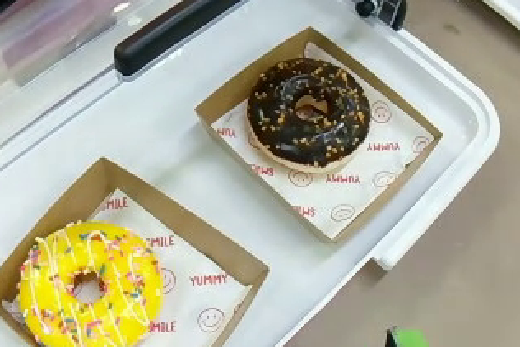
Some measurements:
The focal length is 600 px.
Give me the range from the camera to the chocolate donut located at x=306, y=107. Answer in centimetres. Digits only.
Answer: 43.7
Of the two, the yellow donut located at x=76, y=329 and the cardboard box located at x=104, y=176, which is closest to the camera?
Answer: yellow donut
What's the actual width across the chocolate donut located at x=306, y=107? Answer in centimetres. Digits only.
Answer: 9.1
